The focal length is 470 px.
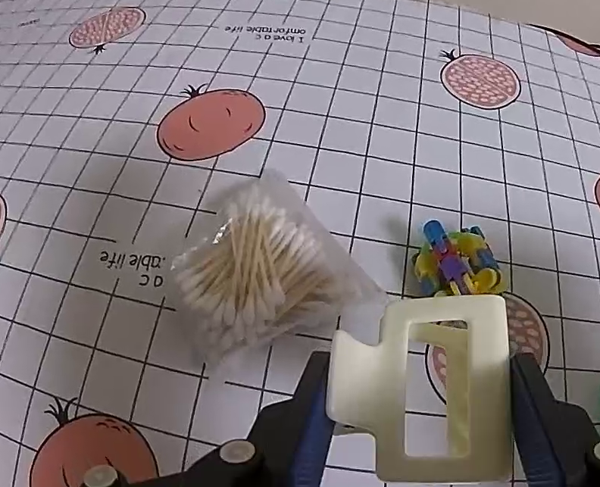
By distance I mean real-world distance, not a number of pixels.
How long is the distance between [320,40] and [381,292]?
0.217 m

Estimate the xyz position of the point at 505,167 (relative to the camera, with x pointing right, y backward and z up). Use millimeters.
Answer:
(129, -272, 49)

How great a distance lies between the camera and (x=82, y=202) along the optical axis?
0.851ft

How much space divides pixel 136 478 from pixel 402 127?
9.90 inches

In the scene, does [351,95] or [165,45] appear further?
[165,45]

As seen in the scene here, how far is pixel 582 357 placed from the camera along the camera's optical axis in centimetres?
20.3

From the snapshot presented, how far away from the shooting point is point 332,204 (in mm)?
256

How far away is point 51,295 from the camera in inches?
8.96

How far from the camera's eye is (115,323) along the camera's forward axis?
0.220 m

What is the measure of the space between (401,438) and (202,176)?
0.200m

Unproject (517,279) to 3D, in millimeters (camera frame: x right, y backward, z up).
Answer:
(115, -229, -19)

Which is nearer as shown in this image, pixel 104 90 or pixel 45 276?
pixel 45 276

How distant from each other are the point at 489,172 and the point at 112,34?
32.7 centimetres

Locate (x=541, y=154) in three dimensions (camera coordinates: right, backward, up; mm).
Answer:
(160, -279, 61)

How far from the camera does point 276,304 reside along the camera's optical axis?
0.197m

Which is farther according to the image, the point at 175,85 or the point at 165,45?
the point at 165,45

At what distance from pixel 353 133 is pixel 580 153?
0.538ft

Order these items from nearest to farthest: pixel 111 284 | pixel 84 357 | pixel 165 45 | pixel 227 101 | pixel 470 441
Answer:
pixel 470 441 < pixel 84 357 < pixel 111 284 < pixel 227 101 < pixel 165 45

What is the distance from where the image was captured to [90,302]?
0.225 meters

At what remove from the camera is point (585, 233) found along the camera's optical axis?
24.5 centimetres

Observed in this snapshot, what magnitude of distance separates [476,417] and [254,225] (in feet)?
0.455

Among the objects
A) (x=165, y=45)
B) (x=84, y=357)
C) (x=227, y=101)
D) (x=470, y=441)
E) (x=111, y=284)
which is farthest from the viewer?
(x=165, y=45)

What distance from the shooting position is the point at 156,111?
29.8cm
